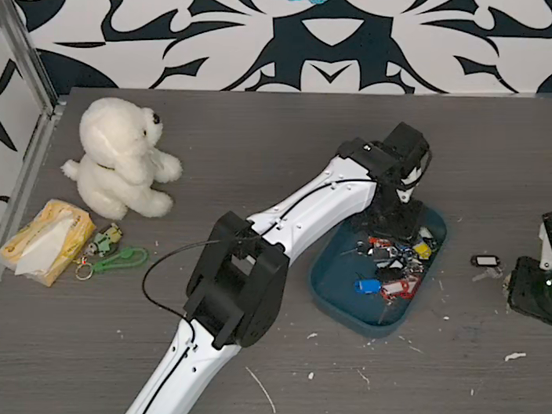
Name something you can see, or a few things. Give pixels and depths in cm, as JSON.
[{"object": "teal storage box", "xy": [334, 275], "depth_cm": 96.9}, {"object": "black tag key", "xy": [491, 265], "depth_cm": 98.5}, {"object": "green tag key", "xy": [103, 252], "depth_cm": 98.4}, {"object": "yellow tissue pack", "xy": [53, 239], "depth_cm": 96.6}, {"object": "white teddy bear", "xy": [123, 168], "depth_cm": 92.3}]
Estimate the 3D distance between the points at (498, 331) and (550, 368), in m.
0.088
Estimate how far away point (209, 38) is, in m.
1.156
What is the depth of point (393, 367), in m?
0.883
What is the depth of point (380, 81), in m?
1.236
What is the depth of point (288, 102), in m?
1.245
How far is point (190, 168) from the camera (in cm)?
110.8
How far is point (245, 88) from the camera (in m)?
1.251
